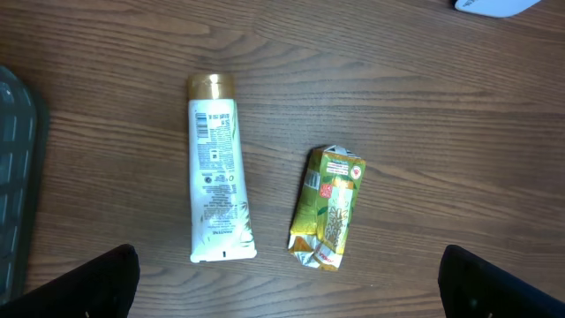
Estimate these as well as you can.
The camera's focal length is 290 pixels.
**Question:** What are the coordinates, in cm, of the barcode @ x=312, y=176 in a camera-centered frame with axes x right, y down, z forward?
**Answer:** [3.3, 1.8, 32.5]

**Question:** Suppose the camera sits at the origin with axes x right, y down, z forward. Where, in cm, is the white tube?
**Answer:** [-6.9, 8.5, 32.4]

